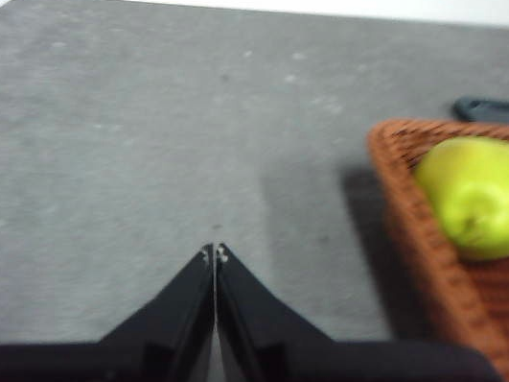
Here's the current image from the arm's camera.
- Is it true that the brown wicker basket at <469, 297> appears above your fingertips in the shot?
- no
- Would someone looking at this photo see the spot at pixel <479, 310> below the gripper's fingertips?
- yes
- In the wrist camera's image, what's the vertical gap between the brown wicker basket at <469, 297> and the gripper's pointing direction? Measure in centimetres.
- 4 centimetres down
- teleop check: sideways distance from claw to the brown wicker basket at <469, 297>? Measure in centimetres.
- 11 centimetres right
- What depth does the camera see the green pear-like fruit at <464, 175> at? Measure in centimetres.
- 23 centimetres
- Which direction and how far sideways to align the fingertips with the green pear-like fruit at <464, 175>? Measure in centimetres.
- 13 centimetres right
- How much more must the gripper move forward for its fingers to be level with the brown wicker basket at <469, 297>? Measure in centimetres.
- 4 centimetres
